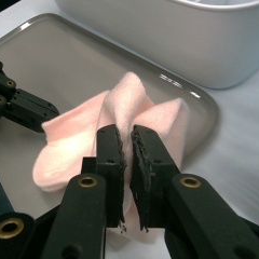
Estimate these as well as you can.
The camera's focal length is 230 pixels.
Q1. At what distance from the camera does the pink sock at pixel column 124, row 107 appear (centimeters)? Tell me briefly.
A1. I'd estimate 10.1 centimetres.

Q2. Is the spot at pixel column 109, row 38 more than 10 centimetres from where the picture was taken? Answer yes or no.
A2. Yes

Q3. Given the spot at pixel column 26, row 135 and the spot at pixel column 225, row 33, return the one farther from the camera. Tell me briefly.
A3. The spot at pixel column 26, row 135 is the more distant one.

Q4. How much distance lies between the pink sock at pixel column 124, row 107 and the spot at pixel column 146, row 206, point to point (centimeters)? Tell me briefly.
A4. About 4.3 centimetres.

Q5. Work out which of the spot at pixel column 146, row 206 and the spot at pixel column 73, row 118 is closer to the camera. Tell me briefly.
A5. the spot at pixel column 146, row 206

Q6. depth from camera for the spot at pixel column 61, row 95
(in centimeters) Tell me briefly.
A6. About 23.9 centimetres.

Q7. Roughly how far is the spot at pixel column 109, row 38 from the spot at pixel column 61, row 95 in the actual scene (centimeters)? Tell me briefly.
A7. 9.4 centimetres or so.

